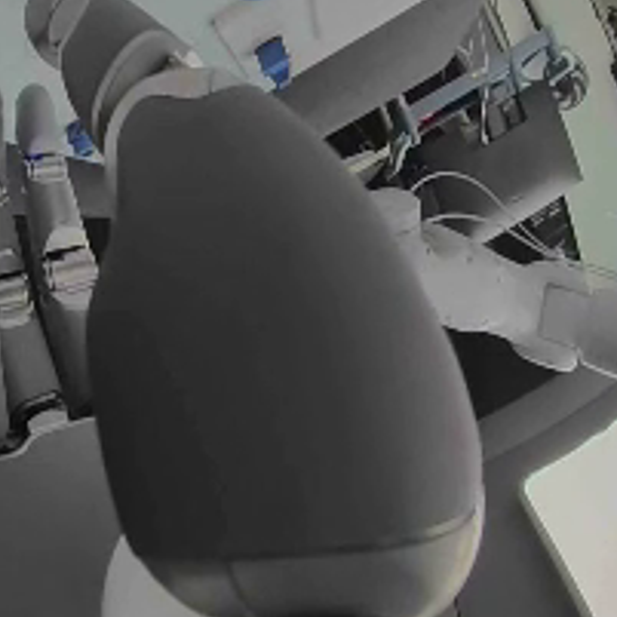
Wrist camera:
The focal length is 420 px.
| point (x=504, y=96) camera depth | 1557 millimeters. |
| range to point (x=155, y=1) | 163 millimeters. |
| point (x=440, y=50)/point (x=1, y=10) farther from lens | Point (x=440, y=50). |
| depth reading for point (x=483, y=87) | 1451 millimeters. |
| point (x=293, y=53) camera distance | 318 millimeters. |
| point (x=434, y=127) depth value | 1644 millimeters. |
